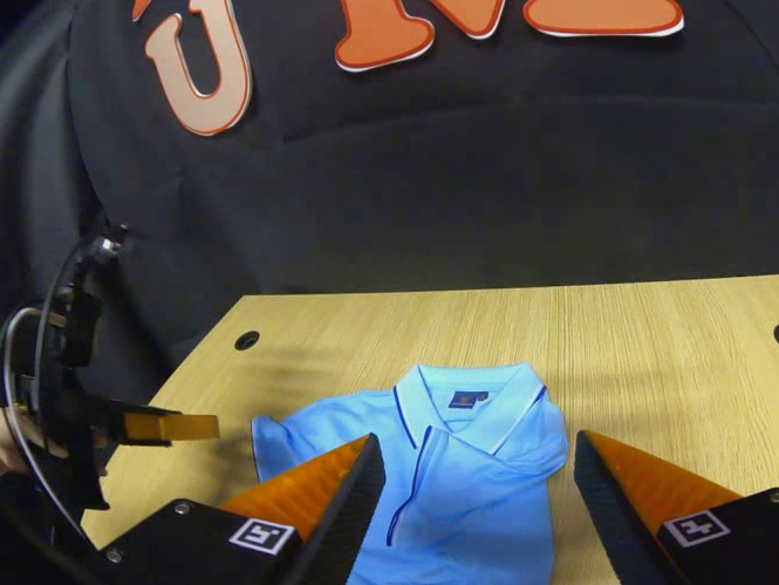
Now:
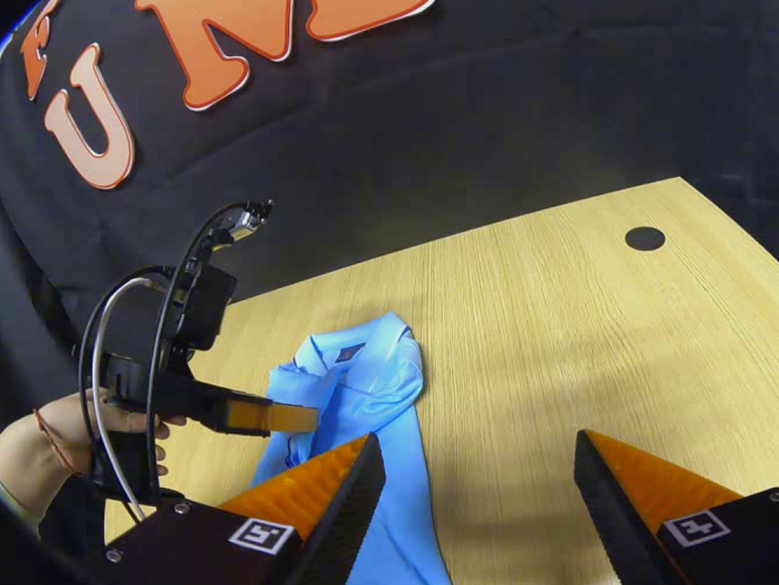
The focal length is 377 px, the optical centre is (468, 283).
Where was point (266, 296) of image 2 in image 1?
[359, 297]
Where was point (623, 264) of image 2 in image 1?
[771, 360]
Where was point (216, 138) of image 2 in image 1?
[361, 110]
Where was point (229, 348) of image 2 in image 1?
[300, 348]
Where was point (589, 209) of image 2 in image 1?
[738, 290]
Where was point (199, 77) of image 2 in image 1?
[364, 32]
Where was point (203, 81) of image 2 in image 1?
[367, 37]
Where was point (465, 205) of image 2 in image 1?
[622, 257]
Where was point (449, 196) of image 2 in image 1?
[611, 243]
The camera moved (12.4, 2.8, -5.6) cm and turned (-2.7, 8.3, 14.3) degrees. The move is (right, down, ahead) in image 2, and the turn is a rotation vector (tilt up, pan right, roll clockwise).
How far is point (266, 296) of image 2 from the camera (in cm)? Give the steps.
Match in image 1: (359, 297)
Lens distortion: too large to triangulate
Estimated depth ≈ 64.9 cm
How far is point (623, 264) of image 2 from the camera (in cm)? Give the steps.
Match in image 1: (771, 360)
Lens distortion: too large to triangulate
Estimated depth ≈ 42.7 cm
